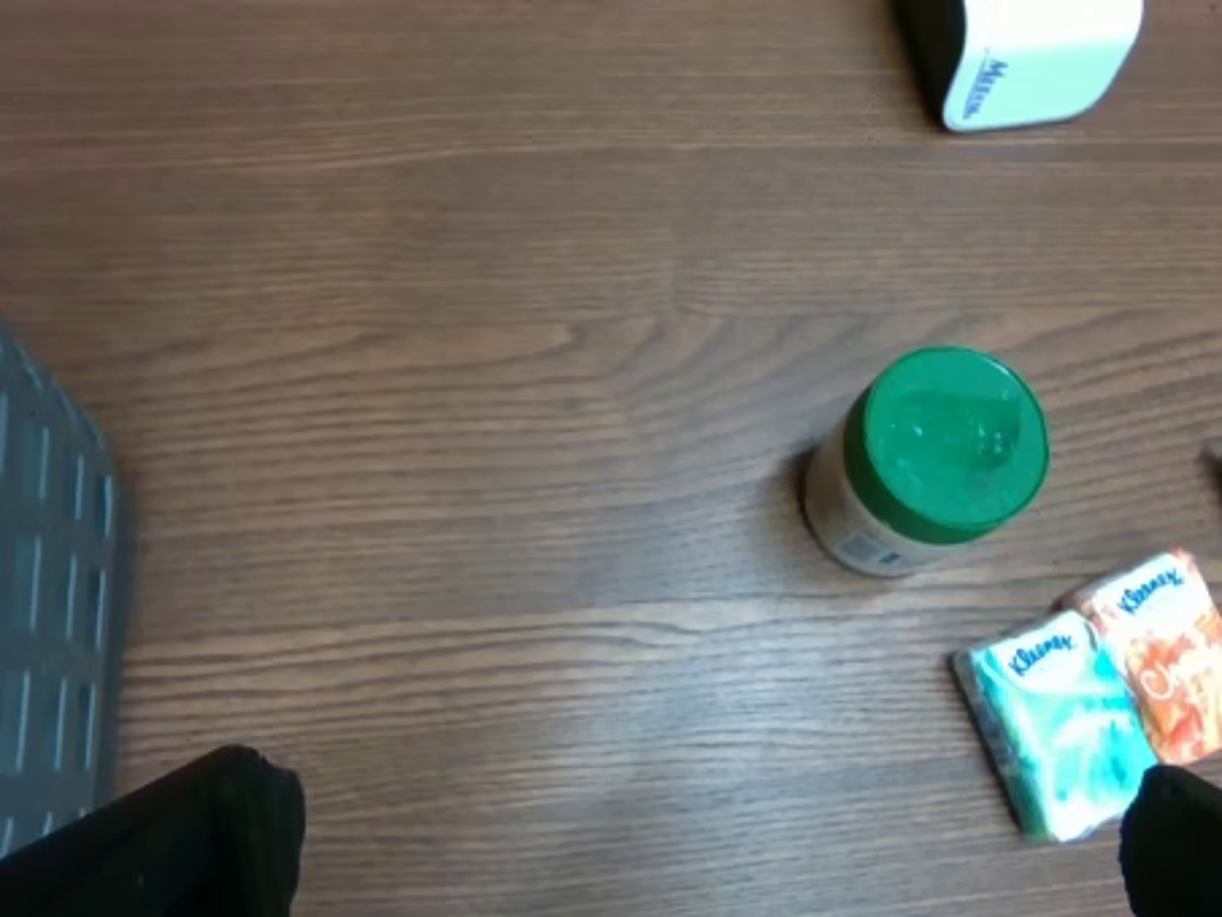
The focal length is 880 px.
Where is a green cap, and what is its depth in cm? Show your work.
Pixel: (950, 428)
Endpoints: (878, 378), (1016, 516)
Apparent span = √((1016 - 878)² + (516 - 378)²) = 195 px
Actual span ≈ 6.4 cm
Distance from the camera = focal length · actual span / apparent span = 880 · 6.4 / 195 = 28.9 cm
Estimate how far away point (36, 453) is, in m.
0.256
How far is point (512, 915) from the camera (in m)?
0.310
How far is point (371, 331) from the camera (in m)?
0.364
